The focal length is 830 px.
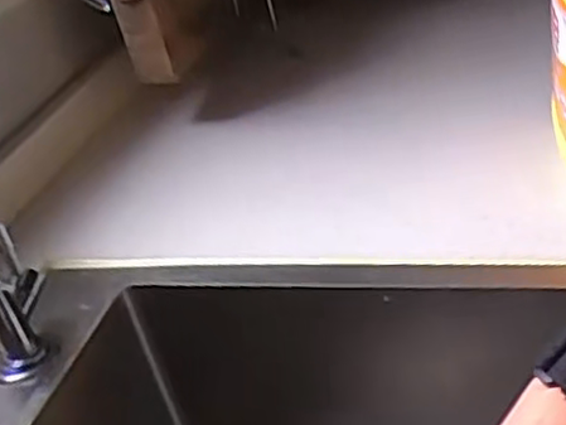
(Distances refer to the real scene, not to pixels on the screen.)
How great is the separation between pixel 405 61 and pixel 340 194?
17.4 cm

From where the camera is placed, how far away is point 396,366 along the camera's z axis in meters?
0.729

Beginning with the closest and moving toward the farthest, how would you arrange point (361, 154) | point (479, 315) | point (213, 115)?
point (479, 315)
point (213, 115)
point (361, 154)

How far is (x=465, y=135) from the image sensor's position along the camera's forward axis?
96.5cm

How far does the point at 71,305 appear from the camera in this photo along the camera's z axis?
60.4cm

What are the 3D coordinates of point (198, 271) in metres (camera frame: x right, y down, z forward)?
(-0.058, 0.041, 0.609)

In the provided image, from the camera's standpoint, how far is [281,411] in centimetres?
73.4

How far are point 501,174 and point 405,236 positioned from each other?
0.139 m

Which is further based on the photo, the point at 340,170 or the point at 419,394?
the point at 340,170

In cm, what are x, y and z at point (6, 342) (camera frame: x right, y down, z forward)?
(-16.8, 7.9, 55.4)

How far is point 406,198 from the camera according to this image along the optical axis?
3.252ft

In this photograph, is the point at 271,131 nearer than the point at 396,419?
No

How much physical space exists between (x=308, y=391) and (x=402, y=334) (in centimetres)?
9.7

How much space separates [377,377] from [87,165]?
0.386 metres

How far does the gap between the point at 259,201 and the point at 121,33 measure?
0.280 metres

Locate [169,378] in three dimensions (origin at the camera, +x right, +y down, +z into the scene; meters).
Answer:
(-0.084, 0.126, 0.665)

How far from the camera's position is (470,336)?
700mm

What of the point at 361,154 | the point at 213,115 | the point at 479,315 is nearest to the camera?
the point at 479,315

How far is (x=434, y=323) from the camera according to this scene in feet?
2.267

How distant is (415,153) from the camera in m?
0.961

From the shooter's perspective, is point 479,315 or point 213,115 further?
point 213,115

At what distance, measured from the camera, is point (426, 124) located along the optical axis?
947 millimetres

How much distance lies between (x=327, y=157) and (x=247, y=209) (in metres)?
0.109
